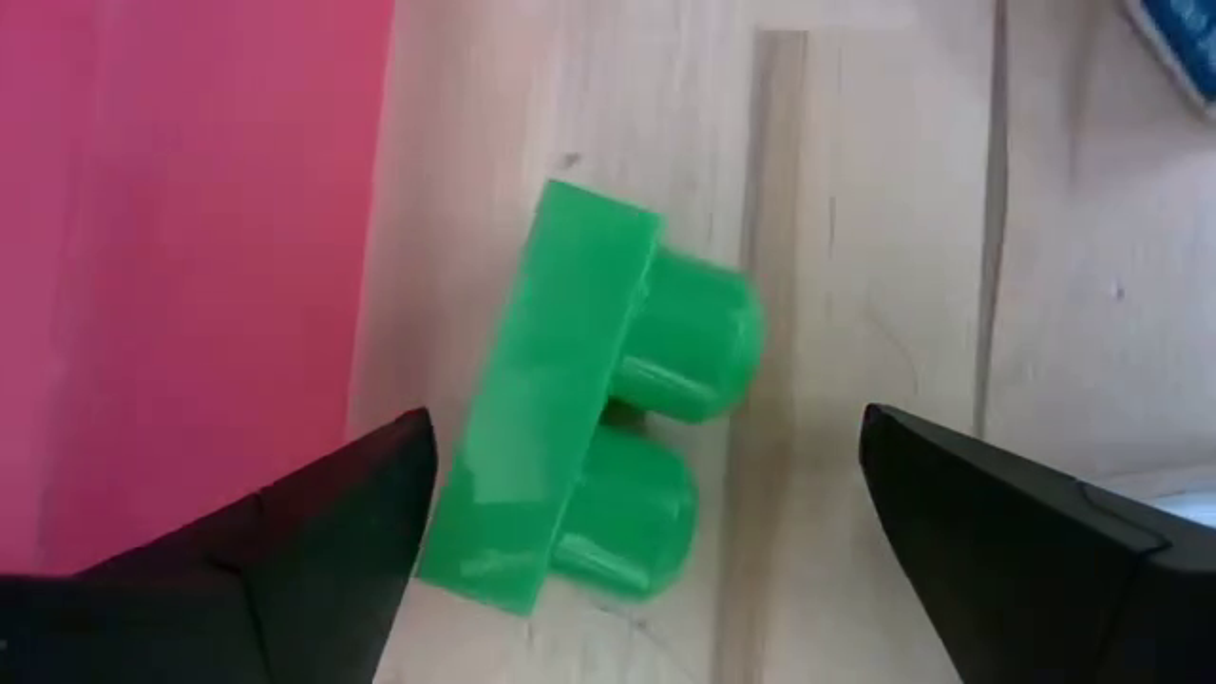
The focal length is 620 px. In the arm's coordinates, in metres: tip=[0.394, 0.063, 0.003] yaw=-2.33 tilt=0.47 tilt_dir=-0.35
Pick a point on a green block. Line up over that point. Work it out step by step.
Green block: pixel (551, 437)
Going straight down, the gripper lands at: (664, 447)
Gap right in the image ~ -0.013 m
Gap up in the image ~ 0.002 m
Image right, in the arm's axes = (cos(yaw), sin(yaw)) = (cos(-2.33), sin(-2.33)) = (-0.688, -0.725)
Image up, in the arm's axes = (-sin(yaw), cos(yaw)) = (0.725, -0.688)
Move = gap right * image right + gap up * image up = -0.013 * (-0.688, -0.725) + 0.002 * (0.725, -0.688) = (0.010, 0.008) m
Goal = tip + move = (0.394, 0.063) + (0.010, 0.008) = (0.404, 0.071) m
Length of the move = sqrt(0.010**2 + 0.008**2) = 0.013 m
Already lined up (within 0.02 m)? 0.013 < 0.02, so yes
